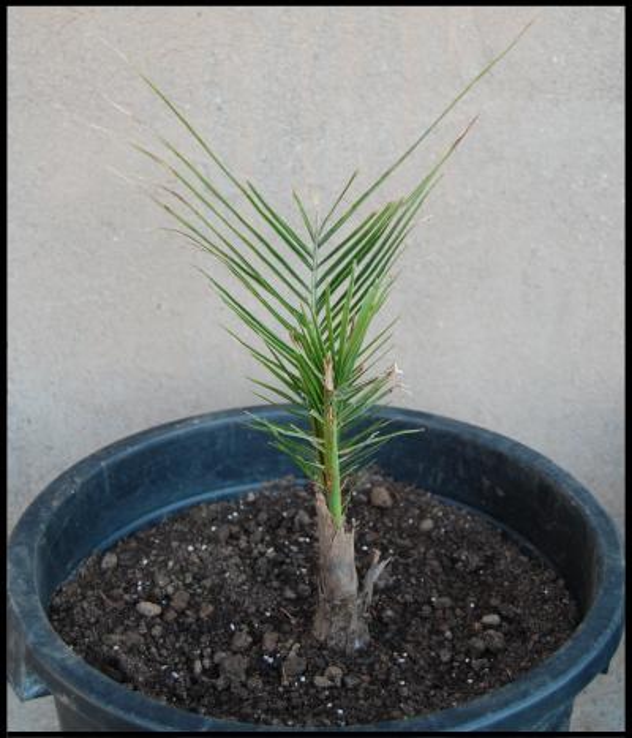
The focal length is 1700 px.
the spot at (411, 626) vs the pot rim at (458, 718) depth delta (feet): 0.7
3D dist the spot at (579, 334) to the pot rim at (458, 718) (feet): 2.0
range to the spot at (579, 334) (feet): 5.6
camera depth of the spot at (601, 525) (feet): 4.6
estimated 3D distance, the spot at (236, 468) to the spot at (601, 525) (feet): 1.2
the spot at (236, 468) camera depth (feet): 5.2
